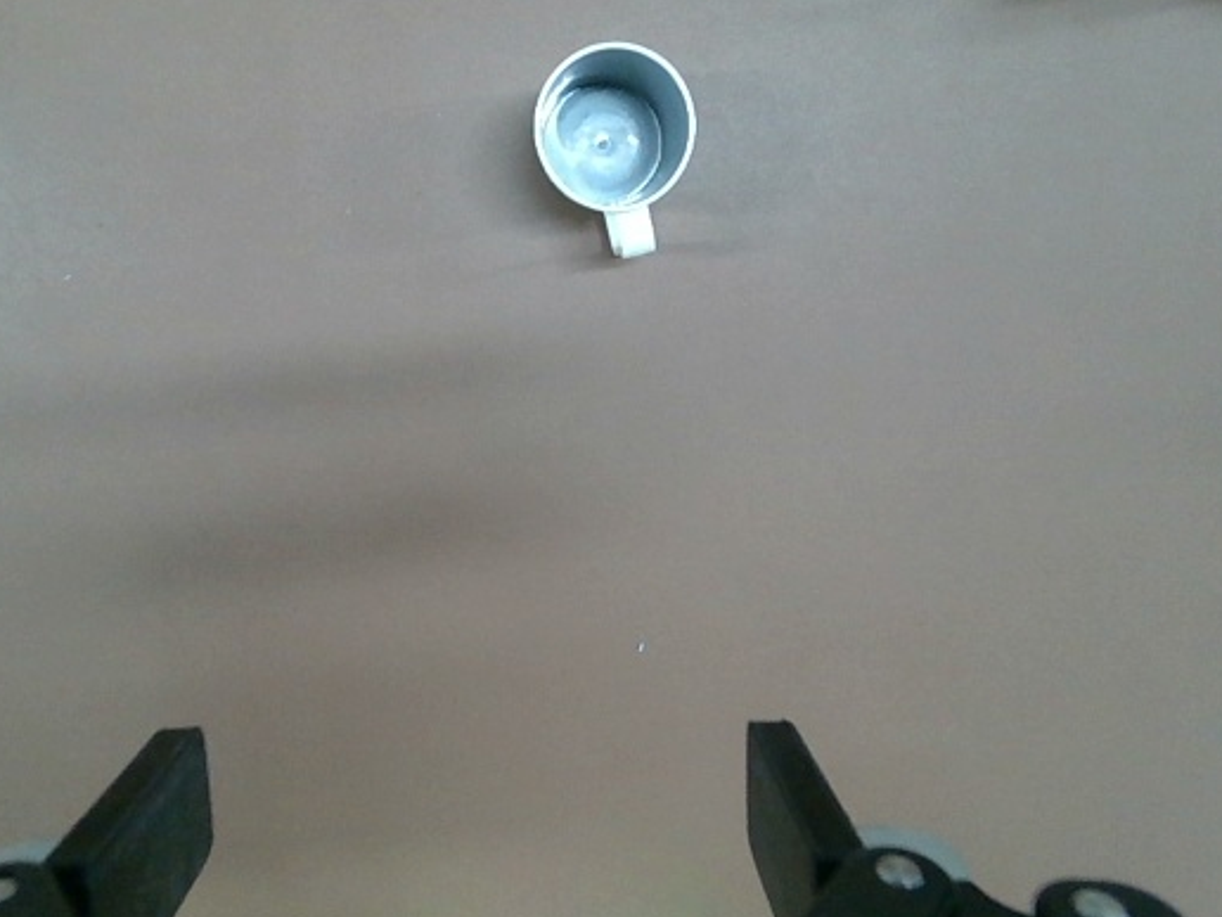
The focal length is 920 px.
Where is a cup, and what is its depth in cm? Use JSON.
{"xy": [616, 126], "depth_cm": 53.8}
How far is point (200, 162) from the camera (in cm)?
56.2
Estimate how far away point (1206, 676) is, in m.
0.622
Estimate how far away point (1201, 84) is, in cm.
54.5
